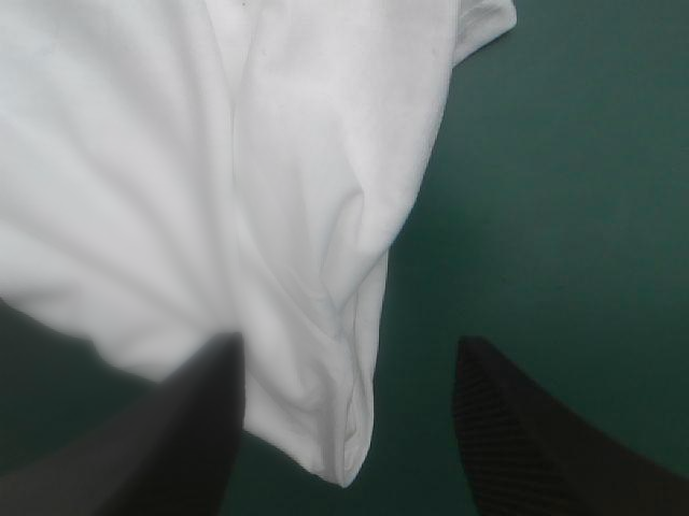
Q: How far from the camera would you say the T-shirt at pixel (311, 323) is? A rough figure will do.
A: Close to 213 mm.
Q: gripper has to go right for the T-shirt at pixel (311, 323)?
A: Nope.
